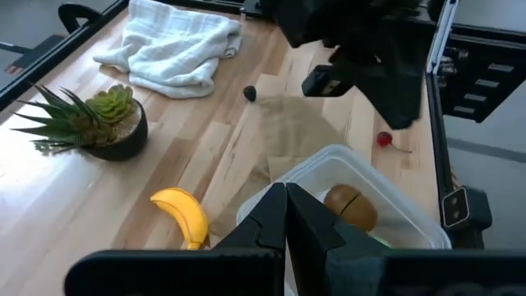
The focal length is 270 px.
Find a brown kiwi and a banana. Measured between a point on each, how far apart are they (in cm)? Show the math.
Brown kiwi: pixel (346, 201), depth ≈ 31.8 cm
Banana: pixel (174, 201), depth ≈ 33.6 cm
Gap across the image ≈ 21.2 cm
Depth gap = 33.6 − 31.8 = 1.8 cm
Distance = √(gap across the image² + depth gap²) = √(21.2² + 1.8²) = 21.3 cm
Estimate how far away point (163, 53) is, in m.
0.52
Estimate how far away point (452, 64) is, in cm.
62.0
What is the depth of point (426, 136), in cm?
44.3
